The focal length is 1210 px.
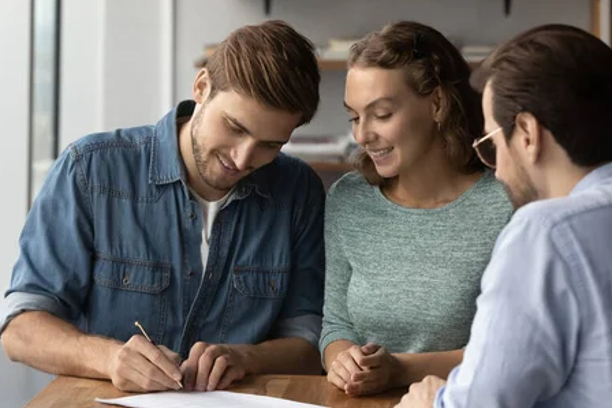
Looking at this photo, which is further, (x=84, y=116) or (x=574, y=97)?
(x=84, y=116)

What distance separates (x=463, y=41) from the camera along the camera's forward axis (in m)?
5.63

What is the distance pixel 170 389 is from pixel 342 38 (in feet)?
12.2

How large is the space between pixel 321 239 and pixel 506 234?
1.04 metres

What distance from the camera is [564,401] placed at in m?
1.56

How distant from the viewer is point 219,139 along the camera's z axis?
2310mm

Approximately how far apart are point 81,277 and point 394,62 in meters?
0.74

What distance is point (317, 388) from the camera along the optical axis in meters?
2.09

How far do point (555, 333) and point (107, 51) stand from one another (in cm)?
470

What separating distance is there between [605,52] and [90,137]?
119cm

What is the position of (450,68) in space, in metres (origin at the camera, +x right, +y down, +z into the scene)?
(0.28, -0.27, 2.40)

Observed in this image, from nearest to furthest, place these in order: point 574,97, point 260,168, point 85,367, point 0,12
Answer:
point 574,97 → point 85,367 → point 260,168 → point 0,12

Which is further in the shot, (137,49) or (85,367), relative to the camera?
(137,49)

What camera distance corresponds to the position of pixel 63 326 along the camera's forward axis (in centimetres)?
224

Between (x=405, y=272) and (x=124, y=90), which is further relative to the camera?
(x=124, y=90)

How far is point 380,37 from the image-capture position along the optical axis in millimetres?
2378

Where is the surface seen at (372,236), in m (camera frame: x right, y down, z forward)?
(0.13, 0.07, 2.43)

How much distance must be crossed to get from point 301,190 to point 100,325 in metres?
0.50

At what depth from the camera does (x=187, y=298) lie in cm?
243

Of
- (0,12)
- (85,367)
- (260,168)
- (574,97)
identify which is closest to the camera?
(574,97)

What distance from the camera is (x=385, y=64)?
2.35 m

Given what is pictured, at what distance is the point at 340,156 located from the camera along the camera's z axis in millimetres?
5223

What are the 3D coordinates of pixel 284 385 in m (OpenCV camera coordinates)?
(-0.04, 0.32, 2.11)
